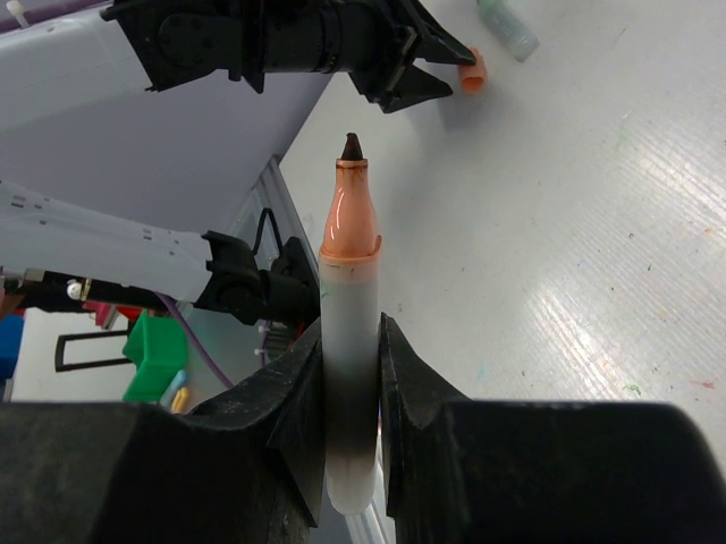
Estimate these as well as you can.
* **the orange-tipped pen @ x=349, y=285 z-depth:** 10.4 cm
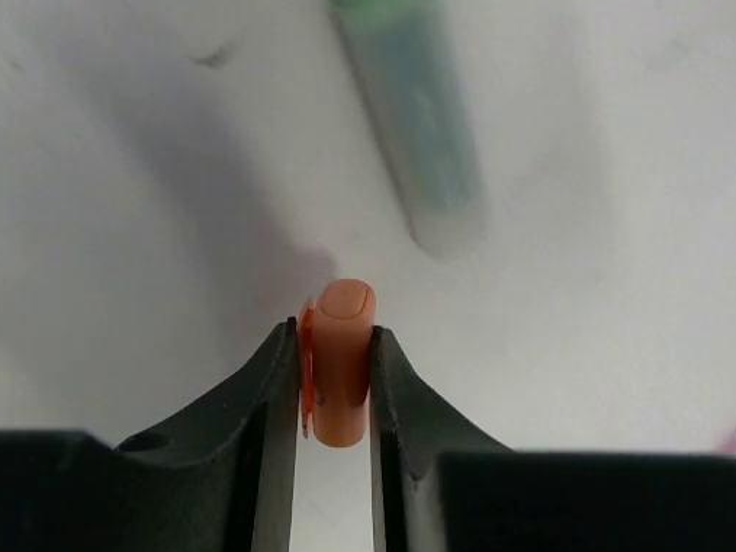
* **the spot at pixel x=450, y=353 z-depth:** 21.2 cm
